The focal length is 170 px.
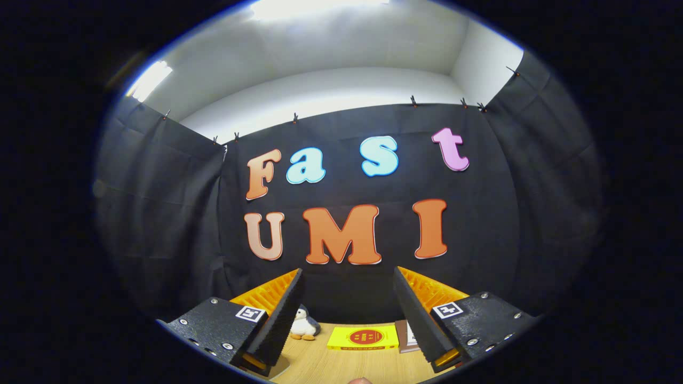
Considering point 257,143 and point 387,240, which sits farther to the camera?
point 257,143

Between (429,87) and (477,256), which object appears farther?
(429,87)

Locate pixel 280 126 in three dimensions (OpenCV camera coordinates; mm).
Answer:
(-445, -556, 1027)

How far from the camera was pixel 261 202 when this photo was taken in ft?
3.01

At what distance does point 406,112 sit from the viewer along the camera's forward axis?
840 millimetres

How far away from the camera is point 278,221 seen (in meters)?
0.86

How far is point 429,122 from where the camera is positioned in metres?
0.79

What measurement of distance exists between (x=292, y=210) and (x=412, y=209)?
0.57 meters

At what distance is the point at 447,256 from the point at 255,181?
1125 millimetres

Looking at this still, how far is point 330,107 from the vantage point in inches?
59.27

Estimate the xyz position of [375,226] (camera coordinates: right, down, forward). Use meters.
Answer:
(0.124, 0.139, 0.737)

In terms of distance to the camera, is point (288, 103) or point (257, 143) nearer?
point (257, 143)

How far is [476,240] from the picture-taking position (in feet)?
2.02

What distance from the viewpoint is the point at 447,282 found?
0.60 metres

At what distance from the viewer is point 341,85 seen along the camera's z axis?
1.58 m

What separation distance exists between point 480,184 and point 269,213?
43.44 inches

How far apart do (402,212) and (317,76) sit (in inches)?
85.25
